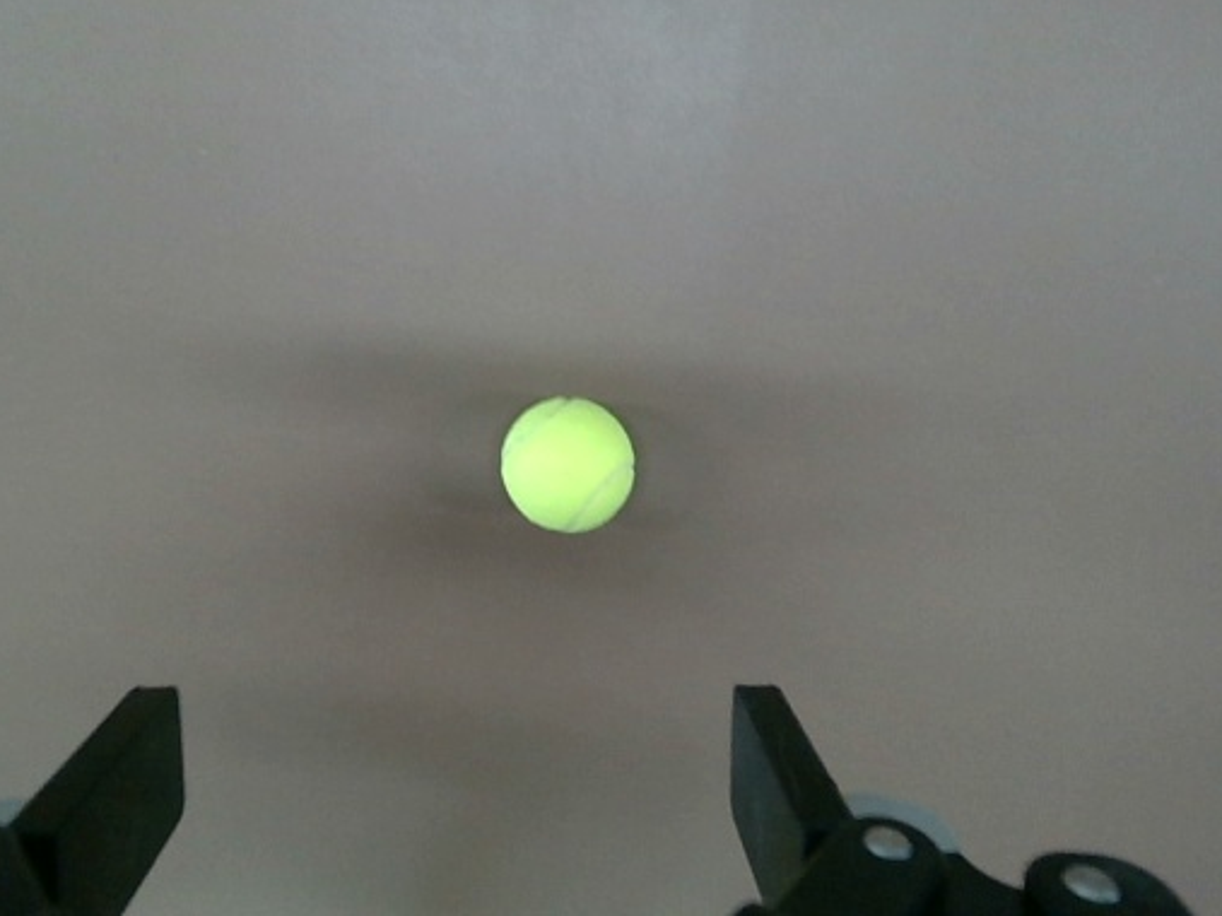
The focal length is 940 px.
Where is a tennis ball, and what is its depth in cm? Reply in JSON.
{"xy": [567, 456], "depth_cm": 44.5}
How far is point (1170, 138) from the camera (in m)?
0.448
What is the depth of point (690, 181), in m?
0.463
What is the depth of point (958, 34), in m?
0.444
